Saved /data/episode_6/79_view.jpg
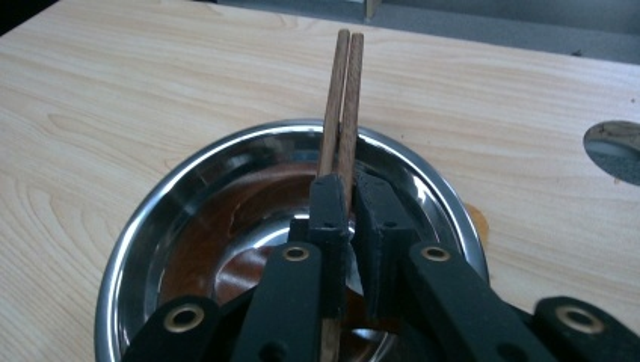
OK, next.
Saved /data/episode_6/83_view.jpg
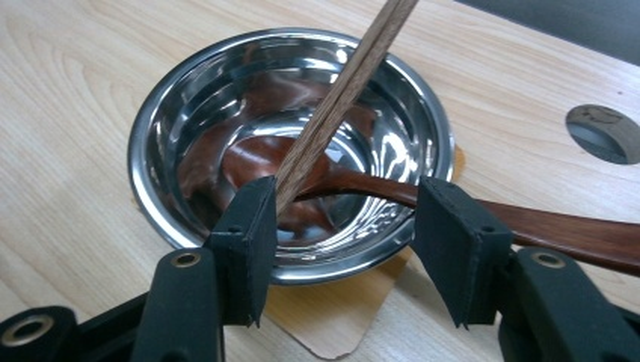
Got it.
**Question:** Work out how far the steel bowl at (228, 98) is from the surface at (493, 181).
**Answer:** 0.155m

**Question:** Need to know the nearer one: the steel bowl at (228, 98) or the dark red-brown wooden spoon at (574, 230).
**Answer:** the dark red-brown wooden spoon

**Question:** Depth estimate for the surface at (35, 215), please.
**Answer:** 0.169m

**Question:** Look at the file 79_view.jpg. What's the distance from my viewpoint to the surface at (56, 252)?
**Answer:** 0.185m

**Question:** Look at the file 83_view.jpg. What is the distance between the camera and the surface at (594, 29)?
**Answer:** 1.275m

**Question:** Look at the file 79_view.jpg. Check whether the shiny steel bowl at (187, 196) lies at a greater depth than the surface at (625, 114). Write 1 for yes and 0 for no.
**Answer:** 0

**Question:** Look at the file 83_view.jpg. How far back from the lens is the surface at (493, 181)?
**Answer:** 0.188m

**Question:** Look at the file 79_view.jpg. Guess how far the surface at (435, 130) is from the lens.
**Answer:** 0.209m

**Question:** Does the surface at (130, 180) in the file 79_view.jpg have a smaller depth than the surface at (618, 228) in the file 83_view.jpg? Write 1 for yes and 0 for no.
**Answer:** 0

